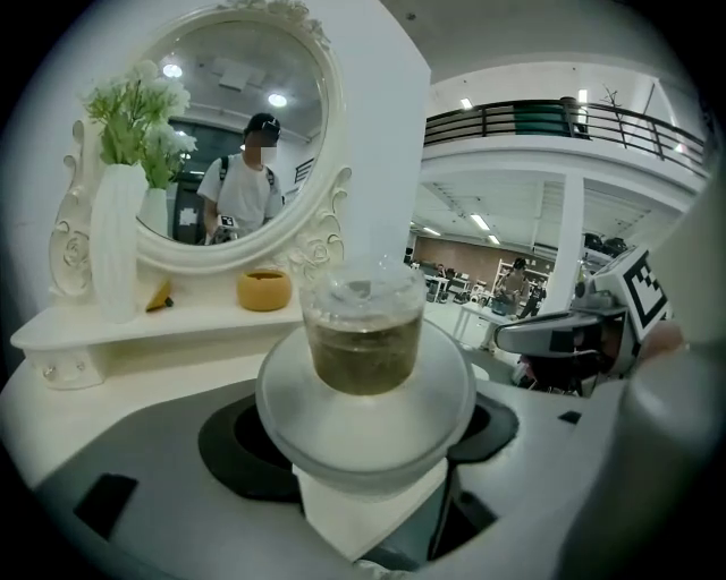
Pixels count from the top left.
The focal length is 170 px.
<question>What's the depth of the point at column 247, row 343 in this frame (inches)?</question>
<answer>11.7in.</answer>
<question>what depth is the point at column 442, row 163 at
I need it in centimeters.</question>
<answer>217.7cm.</answer>
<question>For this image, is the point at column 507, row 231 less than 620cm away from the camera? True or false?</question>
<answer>True.</answer>
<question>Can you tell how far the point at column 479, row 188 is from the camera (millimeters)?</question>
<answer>2622mm.</answer>
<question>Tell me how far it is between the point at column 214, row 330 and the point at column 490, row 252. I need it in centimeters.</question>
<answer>610.9cm.</answer>
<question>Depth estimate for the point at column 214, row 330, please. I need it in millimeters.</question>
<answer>199mm.</answer>
